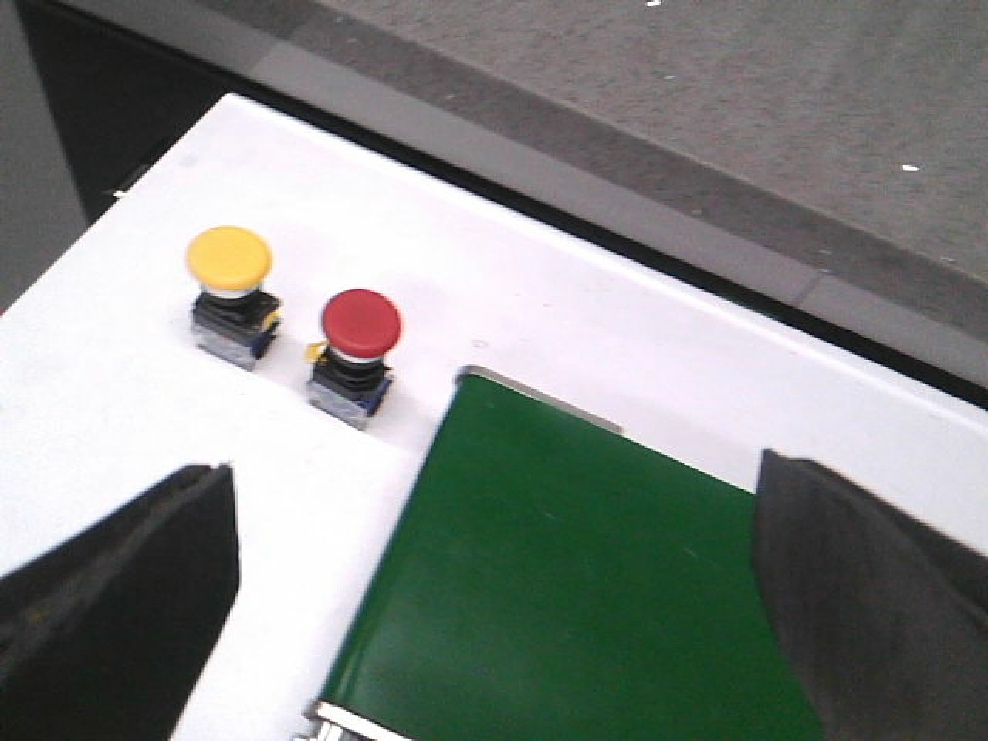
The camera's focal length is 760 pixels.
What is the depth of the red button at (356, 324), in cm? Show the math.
True span ≈ 3.6 cm
Edges: (323, 324), (400, 324)
Span in the image = 400 - 323 = 77 px
Depth = focal length · true span / span in the image = 760 · 3.6 / 77 = 35.5 cm
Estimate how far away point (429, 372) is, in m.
0.432
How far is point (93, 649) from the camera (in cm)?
7.1
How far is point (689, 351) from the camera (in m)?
0.482
